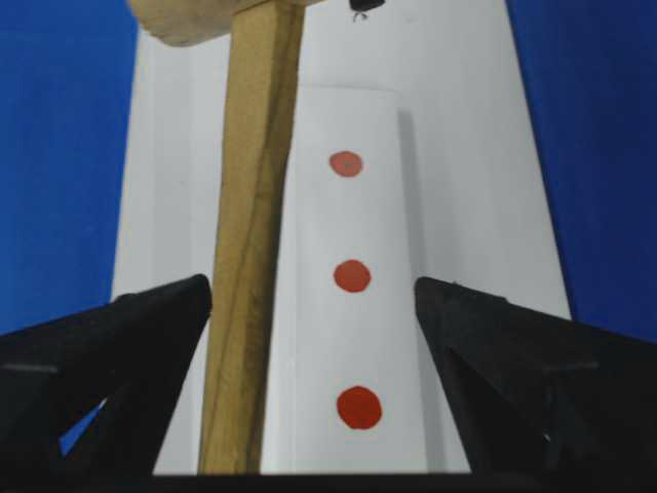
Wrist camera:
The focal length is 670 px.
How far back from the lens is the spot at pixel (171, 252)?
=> About 34.5 centimeters.
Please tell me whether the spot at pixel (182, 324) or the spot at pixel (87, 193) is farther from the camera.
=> The farther one is the spot at pixel (87, 193).
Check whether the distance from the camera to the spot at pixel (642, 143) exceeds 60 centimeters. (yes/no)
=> no
